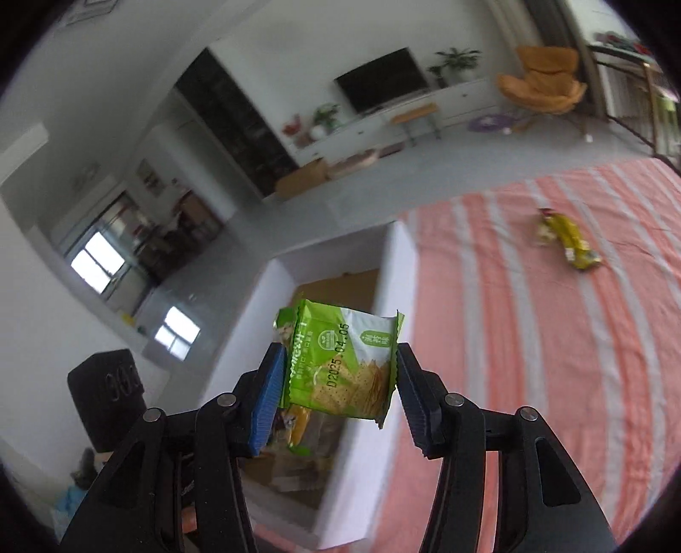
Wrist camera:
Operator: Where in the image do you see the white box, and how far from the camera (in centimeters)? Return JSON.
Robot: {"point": [366, 447], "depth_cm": 25}
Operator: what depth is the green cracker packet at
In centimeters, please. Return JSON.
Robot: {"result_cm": 11}
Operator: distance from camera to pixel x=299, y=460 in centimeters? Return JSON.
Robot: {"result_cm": 32}
